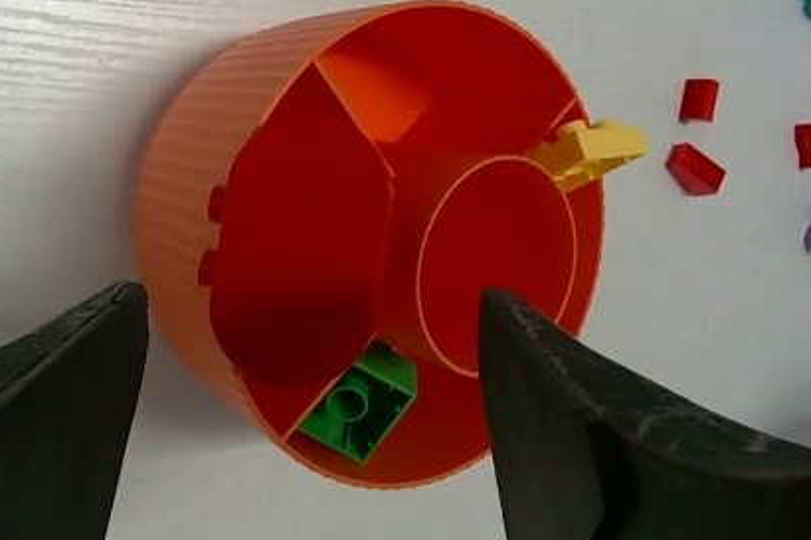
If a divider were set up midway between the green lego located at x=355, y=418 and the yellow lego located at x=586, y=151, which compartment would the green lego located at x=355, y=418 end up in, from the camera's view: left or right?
Left

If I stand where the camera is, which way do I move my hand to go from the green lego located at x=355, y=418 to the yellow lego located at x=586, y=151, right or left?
Right

